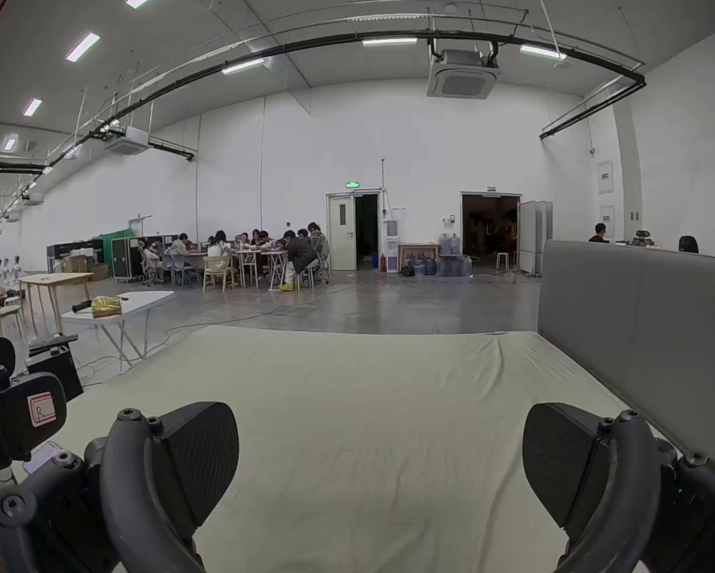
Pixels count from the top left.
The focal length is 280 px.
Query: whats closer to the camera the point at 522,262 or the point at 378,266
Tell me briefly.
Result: The point at 522,262, I think.
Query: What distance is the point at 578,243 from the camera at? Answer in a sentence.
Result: That's 0.95 metres.
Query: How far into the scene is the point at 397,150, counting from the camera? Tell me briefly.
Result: Approximately 6.37 metres.
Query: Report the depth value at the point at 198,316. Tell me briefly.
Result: Approximately 3.54 metres.
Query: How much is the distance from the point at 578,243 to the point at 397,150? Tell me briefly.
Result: Around 6.29 metres, point to point.
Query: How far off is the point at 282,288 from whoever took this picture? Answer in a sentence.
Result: It's roughly 5.11 metres from the lens.
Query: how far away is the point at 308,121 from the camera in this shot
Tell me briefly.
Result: Maybe 6.53 metres.
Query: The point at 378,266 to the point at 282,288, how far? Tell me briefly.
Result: ~3.04 metres
